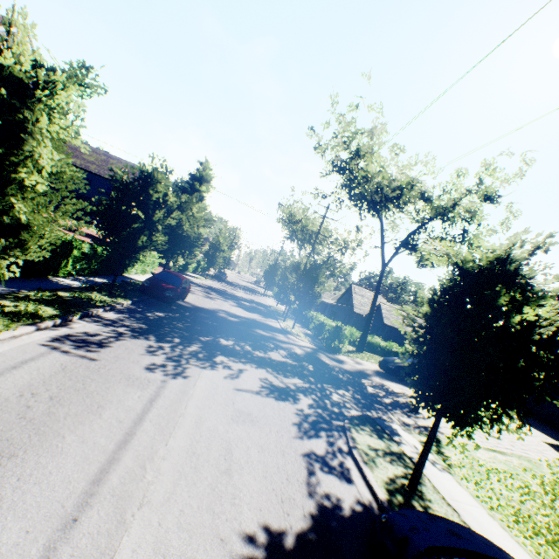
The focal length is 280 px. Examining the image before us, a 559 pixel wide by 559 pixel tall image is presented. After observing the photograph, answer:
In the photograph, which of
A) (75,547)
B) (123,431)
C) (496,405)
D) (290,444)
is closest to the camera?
(75,547)

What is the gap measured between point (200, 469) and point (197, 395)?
100 inches

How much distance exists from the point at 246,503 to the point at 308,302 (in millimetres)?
19542

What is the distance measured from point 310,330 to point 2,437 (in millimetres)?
25981

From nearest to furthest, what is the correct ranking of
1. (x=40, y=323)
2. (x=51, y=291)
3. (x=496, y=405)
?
1. (x=496, y=405)
2. (x=40, y=323)
3. (x=51, y=291)

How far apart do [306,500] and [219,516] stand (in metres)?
1.76

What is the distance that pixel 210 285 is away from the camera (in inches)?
1387

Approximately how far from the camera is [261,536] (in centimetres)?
399

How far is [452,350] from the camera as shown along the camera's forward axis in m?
5.89

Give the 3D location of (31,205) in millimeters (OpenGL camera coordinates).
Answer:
(-5248, 1559, -5902)

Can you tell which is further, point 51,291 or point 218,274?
point 218,274

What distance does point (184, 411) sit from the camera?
20.6ft

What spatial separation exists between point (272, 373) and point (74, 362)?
661 centimetres

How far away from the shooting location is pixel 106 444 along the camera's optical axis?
4.56 meters

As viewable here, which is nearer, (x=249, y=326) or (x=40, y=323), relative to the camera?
(x=40, y=323)

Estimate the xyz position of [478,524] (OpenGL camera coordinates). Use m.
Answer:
(4.37, -5.39, -6.15)

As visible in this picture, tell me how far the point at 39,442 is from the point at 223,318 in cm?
1386

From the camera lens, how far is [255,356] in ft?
40.6

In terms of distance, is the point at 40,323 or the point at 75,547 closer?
the point at 75,547

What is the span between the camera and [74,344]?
7398 mm

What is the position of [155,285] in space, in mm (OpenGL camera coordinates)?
(-6667, -306, -15078)

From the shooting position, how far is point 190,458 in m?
4.96

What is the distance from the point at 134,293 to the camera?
48.9ft
